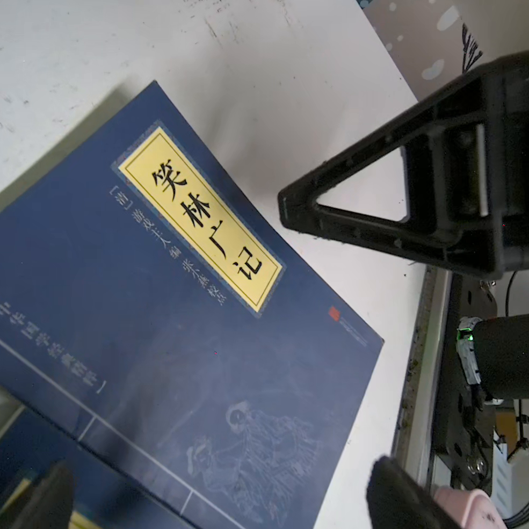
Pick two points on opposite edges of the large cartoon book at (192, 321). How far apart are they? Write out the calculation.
Actual size ≈ 18.6 cm
Edge pixels: (23, 193), (346, 438)
Apparent size = √((346 − 23)² + (438 − 193)²) = 405 px
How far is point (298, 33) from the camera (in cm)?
30.8
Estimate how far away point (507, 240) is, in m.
0.127
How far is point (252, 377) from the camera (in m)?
0.171
